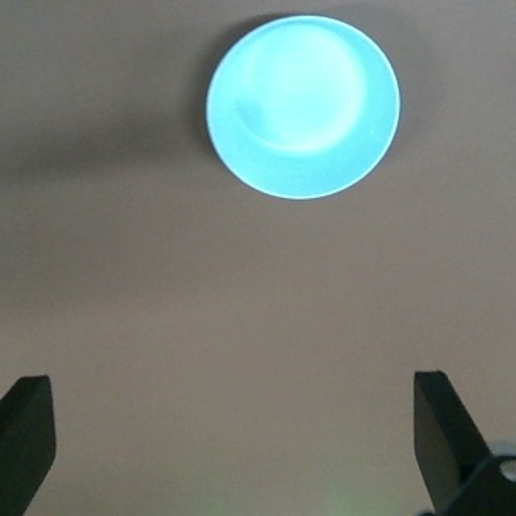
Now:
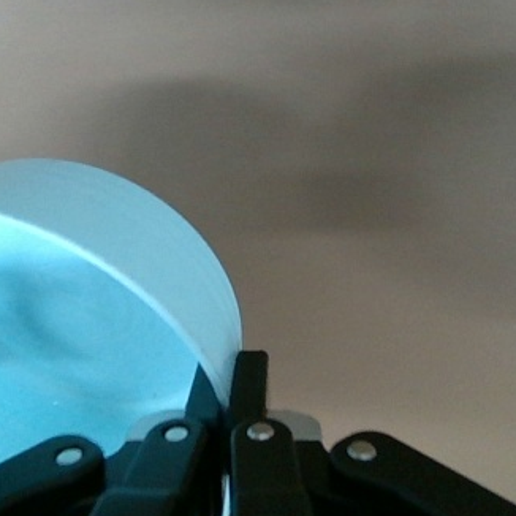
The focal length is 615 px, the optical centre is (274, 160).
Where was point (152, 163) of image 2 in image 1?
[147, 58]
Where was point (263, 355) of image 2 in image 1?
on the gripper
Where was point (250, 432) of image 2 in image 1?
on the gripper
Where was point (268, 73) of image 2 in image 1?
out of view
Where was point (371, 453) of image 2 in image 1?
on the gripper
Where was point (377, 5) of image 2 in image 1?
out of view
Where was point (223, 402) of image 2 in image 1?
on the gripper
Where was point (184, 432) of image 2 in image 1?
on the gripper
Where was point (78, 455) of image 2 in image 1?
on the gripper
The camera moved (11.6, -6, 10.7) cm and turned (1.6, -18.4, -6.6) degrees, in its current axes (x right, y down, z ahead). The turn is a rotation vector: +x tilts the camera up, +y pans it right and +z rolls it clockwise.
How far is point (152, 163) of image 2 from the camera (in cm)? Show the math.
Same point in image 1: (147, 58)
Lens distortion: small
Without the rotation = (147, 58) rotated by (-1.6, 18.4, 6.6) degrees = (358, 74)
Parallax in x = 358 - 152 = 206 px
Pixels from centre = 358 - 274 = 84 px
Depth = (focal length * move right - pixels from centre * move ahead) / parallax = (615 * 11.6 - 84 * 10.7) / 206 = (7134 - 898.8) / 206 = 6235.2 / 206 = 30.3 cm
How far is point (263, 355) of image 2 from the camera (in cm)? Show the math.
Same point in image 1: it moves with the camera, so can't triangulate
Depth by eye ≈ 15.8 cm
